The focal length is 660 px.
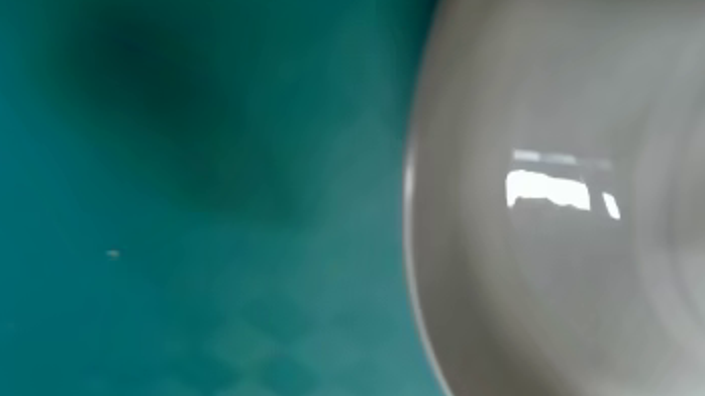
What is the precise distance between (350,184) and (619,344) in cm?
6.2

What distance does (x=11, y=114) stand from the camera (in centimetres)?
11.5

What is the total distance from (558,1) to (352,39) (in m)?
0.030

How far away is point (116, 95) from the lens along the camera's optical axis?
111mm

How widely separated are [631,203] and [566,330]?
0.101 ft

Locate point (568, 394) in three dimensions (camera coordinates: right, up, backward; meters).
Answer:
(0.045, -0.041, -0.129)

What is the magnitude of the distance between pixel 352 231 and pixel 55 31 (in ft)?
0.176

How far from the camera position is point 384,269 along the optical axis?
123 mm

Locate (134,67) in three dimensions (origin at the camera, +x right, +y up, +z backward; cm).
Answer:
(-3.2, 1.9, -10.8)

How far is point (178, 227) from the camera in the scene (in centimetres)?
12.3

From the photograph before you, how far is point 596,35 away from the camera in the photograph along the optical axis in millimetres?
92

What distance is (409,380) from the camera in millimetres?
139

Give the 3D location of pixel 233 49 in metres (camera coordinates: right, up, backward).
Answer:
(-0.017, 0.022, -0.103)

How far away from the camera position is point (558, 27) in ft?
0.302

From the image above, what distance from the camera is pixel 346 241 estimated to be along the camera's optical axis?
0.120 metres

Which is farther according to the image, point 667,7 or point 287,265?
point 287,265

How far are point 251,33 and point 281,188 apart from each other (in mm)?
27

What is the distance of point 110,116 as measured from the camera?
0.113 meters

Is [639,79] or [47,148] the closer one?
[639,79]
